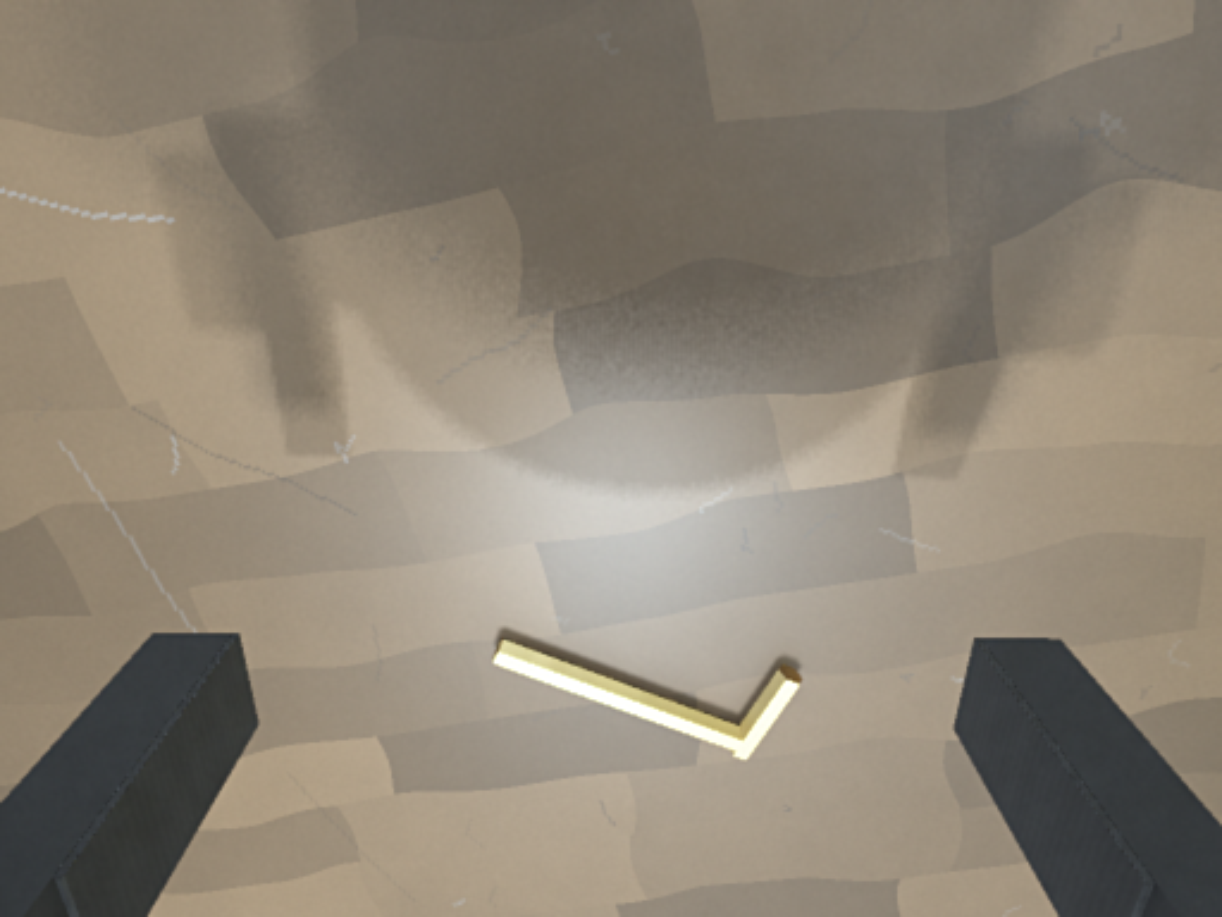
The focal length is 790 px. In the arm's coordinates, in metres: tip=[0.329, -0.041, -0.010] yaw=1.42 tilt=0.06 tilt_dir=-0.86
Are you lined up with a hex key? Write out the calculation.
Hex key: at (655, 703)
Spot straight below the gripper: (616, 514)
Gap right in the image ≈ 0.007 m
Gap up in the image ≈ -0.035 m
Image right, in the arm's axes = (cos(yaw), sin(yaw)) = (cos(1.42), sin(1.42)) = (0.150, 0.989)
Image up, in the arm's axes = (-sin(yaw), cos(yaw)) = (-0.989, 0.150)
Move = gap right × image right + gap up × image up = 0.007 × (0.150, 0.989) + (-0.035) × (-0.989, 0.150) = (0.036, 0.002) m
Target = tip + move = (0.329, -0.041) + (0.036, 0.002) = (0.365, -0.039) m
Length of the move = √(0.036² + 0.002²) = 0.036 m
Lined up (within 0.02 m)? 0.036 ≥ 0.02, so no
